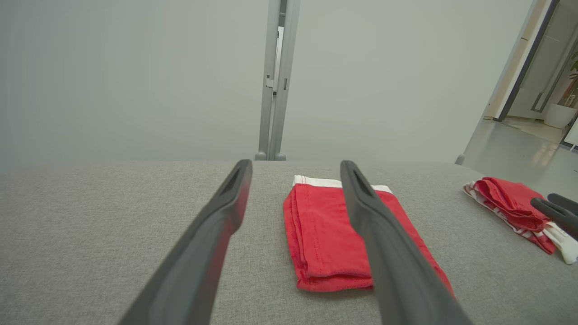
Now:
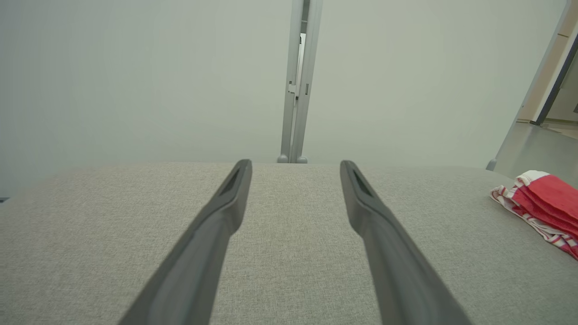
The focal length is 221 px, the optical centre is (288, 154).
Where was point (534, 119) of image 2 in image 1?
[497, 116]
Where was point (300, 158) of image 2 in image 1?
[278, 154]
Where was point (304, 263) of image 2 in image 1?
[285, 267]
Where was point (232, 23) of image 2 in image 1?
[205, 12]
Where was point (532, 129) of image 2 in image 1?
[495, 126]
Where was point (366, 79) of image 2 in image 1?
[344, 75]
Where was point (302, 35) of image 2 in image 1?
[280, 28]
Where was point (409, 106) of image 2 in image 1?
[385, 103]
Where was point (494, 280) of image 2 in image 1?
[471, 274]
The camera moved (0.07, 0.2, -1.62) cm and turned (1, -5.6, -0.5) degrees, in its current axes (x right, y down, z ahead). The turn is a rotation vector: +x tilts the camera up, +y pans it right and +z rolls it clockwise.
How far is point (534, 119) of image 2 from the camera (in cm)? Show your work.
In image 1: (497, 116)
Lens distortion: too large to triangulate
Depth ~ 311.1 cm
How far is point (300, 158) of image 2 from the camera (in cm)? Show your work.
In image 1: (278, 154)
Lens distortion: small
With the camera's turn undone = (278, 154) rotated by (-1, 5.6, 0.5) degrees = (300, 158)
Parallax in x = 300 - 300 = 0 px, too small to triangulate
Depth ~ 82.4 cm
